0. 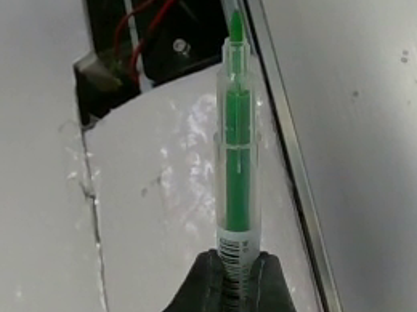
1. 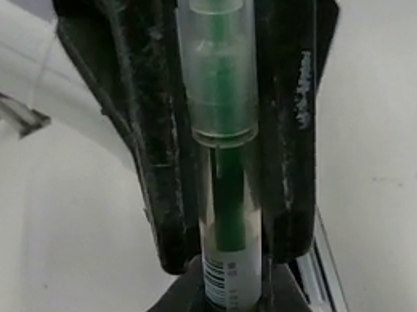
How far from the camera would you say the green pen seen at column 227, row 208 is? 9.9 cm
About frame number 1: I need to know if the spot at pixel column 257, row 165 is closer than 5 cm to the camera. no
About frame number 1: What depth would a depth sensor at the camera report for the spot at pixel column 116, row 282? 60.7 cm
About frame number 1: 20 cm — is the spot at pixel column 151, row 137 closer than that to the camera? yes
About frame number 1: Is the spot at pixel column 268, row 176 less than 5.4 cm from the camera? no
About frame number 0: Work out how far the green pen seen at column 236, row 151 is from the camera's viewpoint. 12.8 cm
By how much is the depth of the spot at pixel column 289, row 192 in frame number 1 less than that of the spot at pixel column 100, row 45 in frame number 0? 41.6 cm
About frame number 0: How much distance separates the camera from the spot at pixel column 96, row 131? 48.7 cm
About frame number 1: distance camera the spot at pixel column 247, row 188 9.8 cm
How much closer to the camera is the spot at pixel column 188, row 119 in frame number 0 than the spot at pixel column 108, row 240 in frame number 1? 18.7 cm
